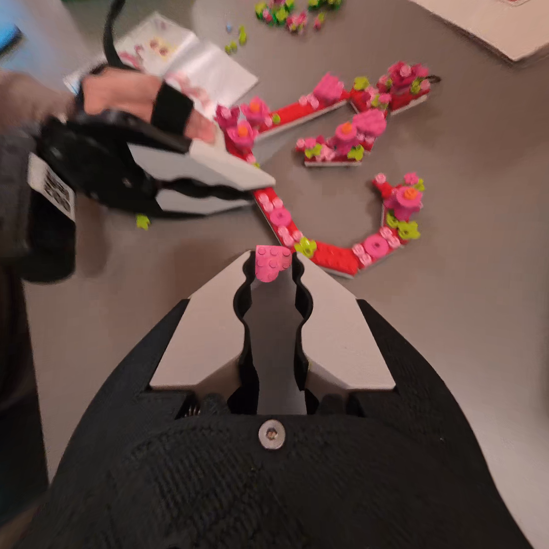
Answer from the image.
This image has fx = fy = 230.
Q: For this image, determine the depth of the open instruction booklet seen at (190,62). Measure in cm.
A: 28.7 centimeters
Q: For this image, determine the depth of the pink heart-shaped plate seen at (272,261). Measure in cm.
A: 14.7 centimeters
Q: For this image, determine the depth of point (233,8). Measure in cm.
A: 31.1 centimeters
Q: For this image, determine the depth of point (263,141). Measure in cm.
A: 23.1 centimeters
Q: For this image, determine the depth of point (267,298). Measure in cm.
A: 18.2 centimeters
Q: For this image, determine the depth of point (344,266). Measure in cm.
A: 15.9 centimeters
